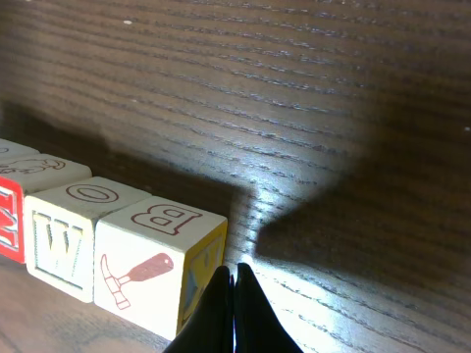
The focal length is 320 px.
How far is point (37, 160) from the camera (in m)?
0.12
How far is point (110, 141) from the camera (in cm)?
12.1
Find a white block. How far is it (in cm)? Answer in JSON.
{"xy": [64, 210], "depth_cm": 9.2}
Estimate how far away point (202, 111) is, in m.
0.10
